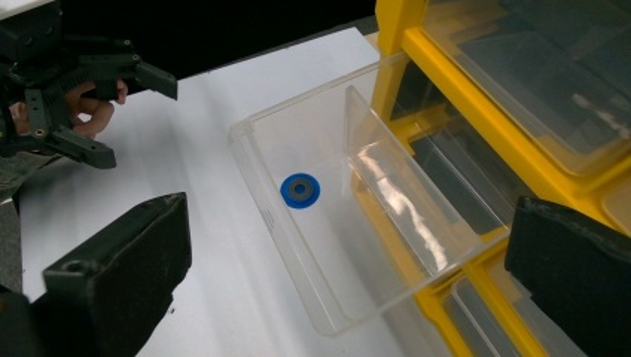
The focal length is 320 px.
- Estimate the distance that separates the spot at pixel <268, 256> and the spot at pixel <328, 253>. In cm, please. Number only.
= 7
- Distance of the drawer at <350, 246> from the lens? In cm, please. Number only.
= 31
- Check whether the spot at pixel <268, 256> lies at a greater depth than the spot at pixel <435, 127>.
= yes
